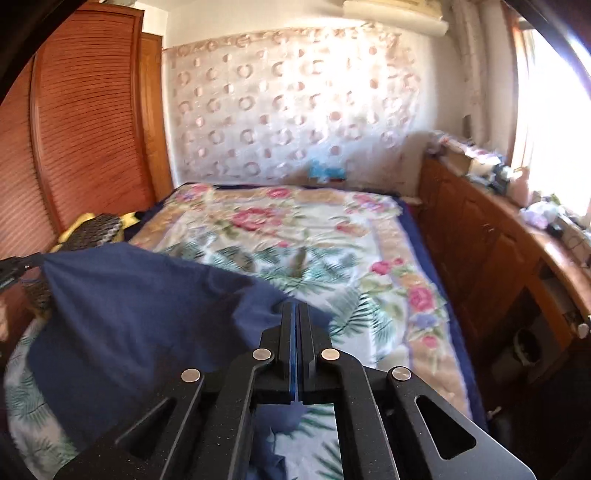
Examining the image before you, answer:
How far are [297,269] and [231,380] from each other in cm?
71.8

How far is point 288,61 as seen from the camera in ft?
4.578

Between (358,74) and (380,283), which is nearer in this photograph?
(380,283)

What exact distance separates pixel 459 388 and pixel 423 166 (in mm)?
1836

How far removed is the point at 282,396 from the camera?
0.064 meters

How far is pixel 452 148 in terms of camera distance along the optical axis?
119.2 cm

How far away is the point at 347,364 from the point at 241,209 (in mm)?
1196

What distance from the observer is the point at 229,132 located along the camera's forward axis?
71.04 inches

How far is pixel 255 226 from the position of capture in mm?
1053

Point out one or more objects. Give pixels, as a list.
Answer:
- navy garment [129,314]

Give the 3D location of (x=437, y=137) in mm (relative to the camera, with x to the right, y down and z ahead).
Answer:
(1135, -905, 1374)

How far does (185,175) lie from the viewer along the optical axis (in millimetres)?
2096

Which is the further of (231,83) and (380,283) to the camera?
(231,83)

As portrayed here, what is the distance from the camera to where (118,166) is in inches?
34.67

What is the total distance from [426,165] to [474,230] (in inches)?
33.56

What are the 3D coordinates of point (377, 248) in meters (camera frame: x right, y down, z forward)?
(0.357, -0.015, 0.921)

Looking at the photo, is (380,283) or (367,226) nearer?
(380,283)

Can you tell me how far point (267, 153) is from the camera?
1907 millimetres
